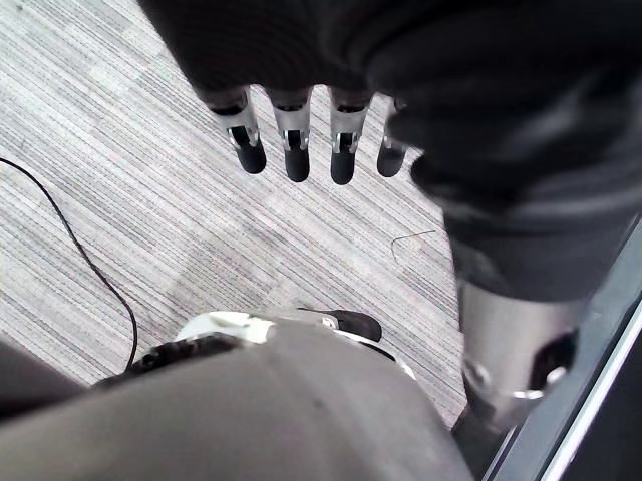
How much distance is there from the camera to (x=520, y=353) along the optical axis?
8.1cm

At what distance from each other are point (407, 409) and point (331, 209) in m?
0.517

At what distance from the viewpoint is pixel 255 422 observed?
9.8 cm

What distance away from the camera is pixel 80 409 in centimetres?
8.9

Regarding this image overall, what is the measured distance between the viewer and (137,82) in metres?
0.597

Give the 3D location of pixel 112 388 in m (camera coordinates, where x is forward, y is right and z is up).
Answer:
(0.098, -0.070, -0.045)

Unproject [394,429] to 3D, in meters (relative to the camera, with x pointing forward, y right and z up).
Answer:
(0.115, 0.024, -0.068)

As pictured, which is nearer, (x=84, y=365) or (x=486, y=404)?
(x=486, y=404)

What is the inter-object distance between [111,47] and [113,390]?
757mm

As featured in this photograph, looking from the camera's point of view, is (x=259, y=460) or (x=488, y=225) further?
(x=259, y=460)

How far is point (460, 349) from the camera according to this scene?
24.57 inches

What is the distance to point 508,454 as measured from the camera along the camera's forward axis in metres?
0.468

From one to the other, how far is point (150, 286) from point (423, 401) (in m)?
0.562

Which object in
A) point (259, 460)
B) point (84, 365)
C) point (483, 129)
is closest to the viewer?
point (483, 129)

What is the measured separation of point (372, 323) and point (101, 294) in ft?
1.650

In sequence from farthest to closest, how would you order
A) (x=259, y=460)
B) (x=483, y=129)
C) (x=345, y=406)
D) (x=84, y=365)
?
(x=84, y=365)
(x=345, y=406)
(x=259, y=460)
(x=483, y=129)

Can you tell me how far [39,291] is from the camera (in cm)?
54.1

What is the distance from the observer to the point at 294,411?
10.4 cm

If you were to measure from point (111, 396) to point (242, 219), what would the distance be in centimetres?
52.5

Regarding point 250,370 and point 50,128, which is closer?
point 250,370

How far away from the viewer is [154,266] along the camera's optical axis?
22.44 inches

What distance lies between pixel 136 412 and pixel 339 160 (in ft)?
0.488

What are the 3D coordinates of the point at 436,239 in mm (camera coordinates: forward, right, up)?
(645, 227, 19)
